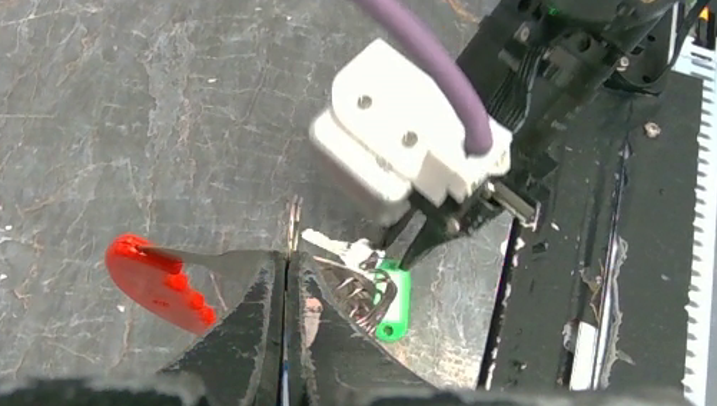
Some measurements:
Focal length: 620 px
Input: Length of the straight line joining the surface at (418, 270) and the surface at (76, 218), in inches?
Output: 8.5 in.
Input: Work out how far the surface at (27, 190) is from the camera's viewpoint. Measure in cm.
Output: 37.2 cm.
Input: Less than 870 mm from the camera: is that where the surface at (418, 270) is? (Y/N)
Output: Y.
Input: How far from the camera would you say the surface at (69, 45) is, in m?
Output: 0.419 m.
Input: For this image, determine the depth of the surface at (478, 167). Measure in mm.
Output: 200 mm.
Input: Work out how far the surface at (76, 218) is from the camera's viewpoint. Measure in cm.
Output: 37.1 cm.
